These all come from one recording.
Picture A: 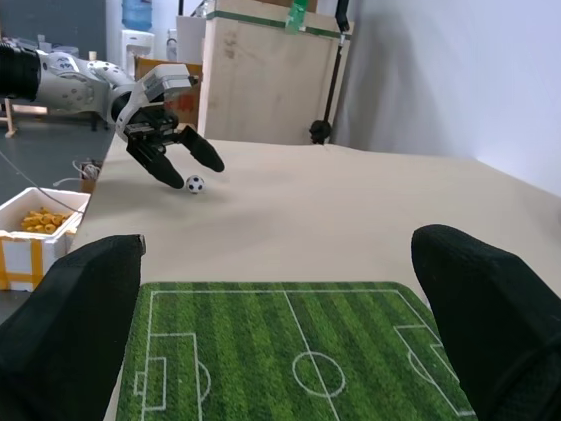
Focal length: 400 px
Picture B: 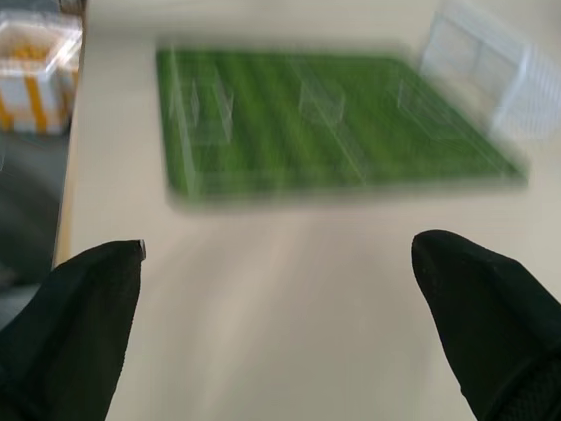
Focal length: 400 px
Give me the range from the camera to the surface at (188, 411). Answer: ~12.4cm
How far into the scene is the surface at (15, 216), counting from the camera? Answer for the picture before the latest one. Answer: ~148.9cm
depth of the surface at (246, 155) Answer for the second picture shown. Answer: ~23.4cm
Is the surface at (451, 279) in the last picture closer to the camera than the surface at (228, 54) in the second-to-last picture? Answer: yes
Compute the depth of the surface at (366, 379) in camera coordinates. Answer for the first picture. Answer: ~24.4cm
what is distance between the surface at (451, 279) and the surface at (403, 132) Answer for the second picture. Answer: ~21.4cm
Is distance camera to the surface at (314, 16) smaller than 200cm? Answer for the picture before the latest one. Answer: yes
